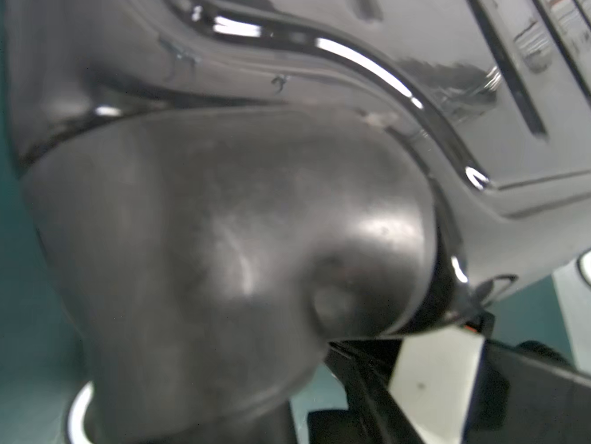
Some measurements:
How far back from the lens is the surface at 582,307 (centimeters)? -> About 53.5 cm.
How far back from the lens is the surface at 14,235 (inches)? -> About 7.9 in.
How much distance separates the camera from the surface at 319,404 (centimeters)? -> About 27.5 cm.
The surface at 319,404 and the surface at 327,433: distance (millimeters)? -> About 238 mm.
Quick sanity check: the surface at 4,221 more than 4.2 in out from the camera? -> Yes.
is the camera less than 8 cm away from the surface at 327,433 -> Yes.
